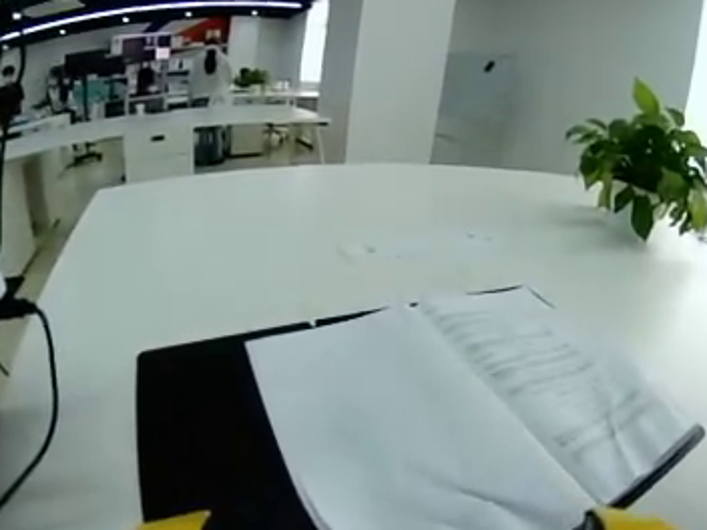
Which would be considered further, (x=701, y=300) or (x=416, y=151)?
(x=416, y=151)

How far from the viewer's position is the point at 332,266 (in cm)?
58.0

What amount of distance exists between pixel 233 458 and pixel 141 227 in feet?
1.800

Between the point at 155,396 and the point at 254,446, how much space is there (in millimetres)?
109

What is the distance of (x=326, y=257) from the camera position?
0.600 metres

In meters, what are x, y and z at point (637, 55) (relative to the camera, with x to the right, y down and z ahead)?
(1.753, -1.456, 2.047)

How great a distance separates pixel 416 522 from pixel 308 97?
5.584 m

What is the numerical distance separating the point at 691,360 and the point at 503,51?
3.320 meters

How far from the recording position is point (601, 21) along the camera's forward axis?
2.212 meters

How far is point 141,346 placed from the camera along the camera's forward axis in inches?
15.47

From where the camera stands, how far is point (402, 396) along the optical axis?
0.343 metres

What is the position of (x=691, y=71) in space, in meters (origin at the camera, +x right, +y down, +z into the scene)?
(1.951, -1.286, 1.749)

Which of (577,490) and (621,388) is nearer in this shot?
(577,490)

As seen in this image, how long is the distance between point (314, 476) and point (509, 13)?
3.703 m

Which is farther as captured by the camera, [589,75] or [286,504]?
[589,75]

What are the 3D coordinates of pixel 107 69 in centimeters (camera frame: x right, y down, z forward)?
(-319.6, -261.8, 437.7)

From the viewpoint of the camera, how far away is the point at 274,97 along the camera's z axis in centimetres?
500.0

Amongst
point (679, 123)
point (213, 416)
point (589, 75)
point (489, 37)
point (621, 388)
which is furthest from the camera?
point (489, 37)

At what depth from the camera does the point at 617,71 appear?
2.198 metres

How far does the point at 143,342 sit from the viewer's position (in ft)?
1.306

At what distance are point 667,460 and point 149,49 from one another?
5.417 m

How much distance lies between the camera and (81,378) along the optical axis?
34.0 cm

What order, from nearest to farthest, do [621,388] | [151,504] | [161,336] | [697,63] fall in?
[151,504] < [621,388] < [161,336] < [697,63]
